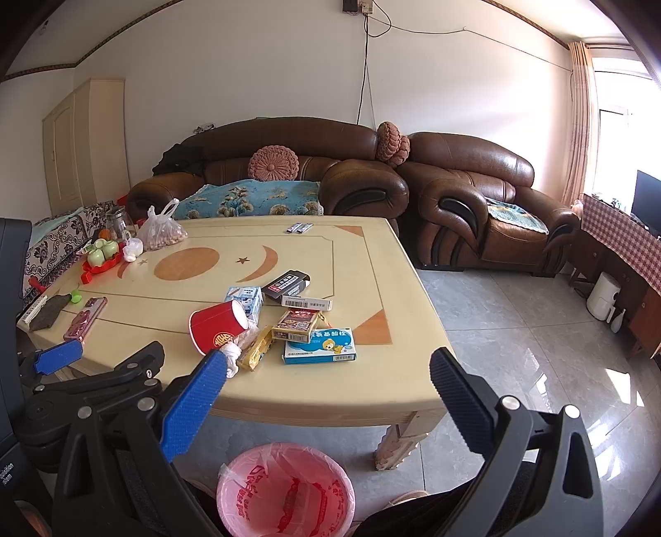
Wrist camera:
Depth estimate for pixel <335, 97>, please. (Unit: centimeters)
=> 174.5 centimeters
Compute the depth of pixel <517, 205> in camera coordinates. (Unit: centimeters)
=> 166.5 centimeters
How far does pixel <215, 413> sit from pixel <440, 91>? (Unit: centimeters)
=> 256.3 centimeters
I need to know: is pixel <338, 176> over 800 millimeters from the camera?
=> yep
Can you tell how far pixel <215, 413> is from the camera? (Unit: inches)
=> 13.7 inches
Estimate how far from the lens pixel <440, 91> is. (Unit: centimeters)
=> 162.4 centimeters
